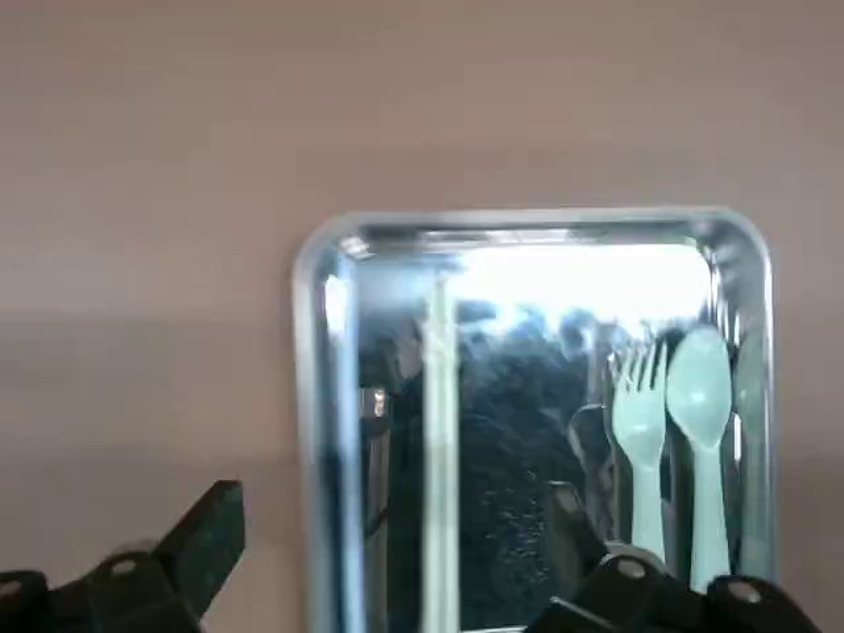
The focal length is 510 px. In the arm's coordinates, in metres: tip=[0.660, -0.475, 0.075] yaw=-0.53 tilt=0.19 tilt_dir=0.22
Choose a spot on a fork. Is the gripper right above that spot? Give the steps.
Fork: at (640, 396)
Going straight down, the gripper lands at: (386, 437)
Offset right in the picture: about 0.118 m
Offset up in the picture: about 0.017 m
Picture right, in the arm's axes = (cos(yaw), sin(yaw)) = (cos(-0.53), sin(-0.53)) = (0.863, -0.506)
Picture up, in the arm's axes = (-sin(yaw), cos(yaw)) = (0.506, 0.863)
Move = offset right * picture right + offset up * picture up = 0.118 * (0.863, -0.506) + 0.017 * (0.506, 0.863) = (0.110, -0.045) m
New position = tip + move = (0.660, -0.475) + (0.110, -0.045) = (0.770, -0.520) m
Distance to move = sqrt(0.110^2 + (-0.045)^2) = 0.119 m
Lined up (within 0.02 m)? 0.119 >= 0.02, so no
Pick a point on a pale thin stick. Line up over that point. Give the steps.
Pale thin stick: at (441, 567)
Going straight down, the gripper lands at: (386, 437)
Offset right in the picture: about 0.024 m
Offset up in the picture: about -0.058 m
Picture right, in the arm's axes = (cos(yaw), sin(yaw)) = (cos(-0.53), sin(-0.53)) = (0.863, -0.506)
Picture up, in the arm's axes = (-sin(yaw), cos(yaw)) = (0.506, 0.863)
Move = offset right * picture right + offset up * picture up = 0.024 * (0.863, -0.506) + (-0.058) * (0.506, 0.863) = (-0.009, -0.062) m
New position = tip + move = (0.660, -0.475) + (-0.009, -0.062) = (0.651, -0.537) m
Distance to move = sqrt((-0.009)^2 + (-0.062)^2) = 0.063 m
Lined up before moving (within 0.02 m)? 0.063 >= 0.02, so no
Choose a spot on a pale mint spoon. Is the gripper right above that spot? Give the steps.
Pale mint spoon: at (699, 394)
Going straight down, the gripper lands at: (386, 437)
Offset right in the picture: about 0.144 m
Offset up in the picture: about 0.017 m
Picture right, in the arm's axes = (cos(yaw), sin(yaw)) = (cos(-0.53), sin(-0.53)) = (0.863, -0.506)
Picture up, in the arm's axes = (-sin(yaw), cos(yaw)) = (0.506, 0.863)
Move = offset right * picture right + offset up * picture up = 0.144 * (0.863, -0.506) + 0.017 * (0.506, 0.863) = (0.133, -0.058) m
New position = tip + move = (0.660, -0.475) + (0.133, -0.058) = (0.793, -0.533) m
Distance to move = sqrt(0.133^2 + (-0.058)^2) = 0.145 m
Lined up (within 0.02 m)? 0.145 >= 0.02, so no
